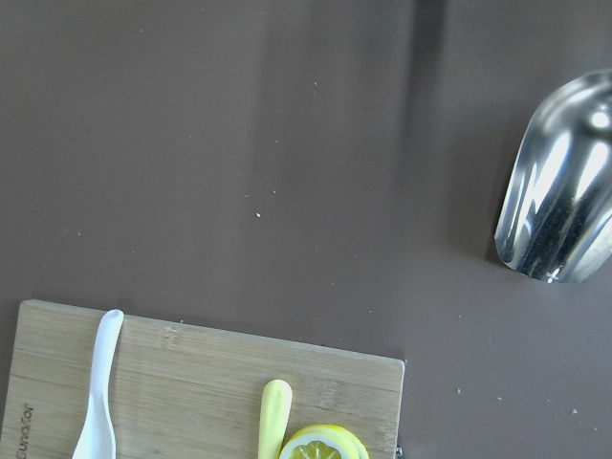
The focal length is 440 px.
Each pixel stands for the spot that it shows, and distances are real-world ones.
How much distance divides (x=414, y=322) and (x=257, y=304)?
12.6cm

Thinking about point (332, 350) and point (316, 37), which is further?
point (316, 37)

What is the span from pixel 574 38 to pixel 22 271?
1.655 feet

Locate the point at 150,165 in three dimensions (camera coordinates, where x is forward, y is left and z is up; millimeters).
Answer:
(389, 138, 55)

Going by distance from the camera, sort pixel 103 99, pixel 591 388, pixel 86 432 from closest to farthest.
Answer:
pixel 591 388, pixel 86 432, pixel 103 99

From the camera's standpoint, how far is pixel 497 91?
34.2 centimetres

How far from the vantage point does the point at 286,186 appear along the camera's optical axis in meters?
0.37

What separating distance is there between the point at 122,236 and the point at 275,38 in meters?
0.22

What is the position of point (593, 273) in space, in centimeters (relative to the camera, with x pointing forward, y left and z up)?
(32.2, -20.9, -3.4)

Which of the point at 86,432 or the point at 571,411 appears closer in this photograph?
the point at 571,411

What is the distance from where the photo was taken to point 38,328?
0.38 meters

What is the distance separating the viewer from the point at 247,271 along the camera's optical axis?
367mm

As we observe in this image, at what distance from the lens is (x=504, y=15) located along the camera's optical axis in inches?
13.61

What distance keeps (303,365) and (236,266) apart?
0.320 ft

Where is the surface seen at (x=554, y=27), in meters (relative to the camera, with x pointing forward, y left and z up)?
(0.339, -0.190, 0.155)

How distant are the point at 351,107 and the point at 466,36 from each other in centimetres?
10.5

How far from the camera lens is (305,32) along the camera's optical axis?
0.37 metres

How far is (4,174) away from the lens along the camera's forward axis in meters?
0.41

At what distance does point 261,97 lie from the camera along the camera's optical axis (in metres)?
0.38

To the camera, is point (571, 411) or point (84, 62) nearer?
point (571, 411)

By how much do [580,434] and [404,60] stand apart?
31.0 cm

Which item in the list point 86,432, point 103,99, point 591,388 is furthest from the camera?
point 103,99

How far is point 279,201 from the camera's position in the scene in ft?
1.20
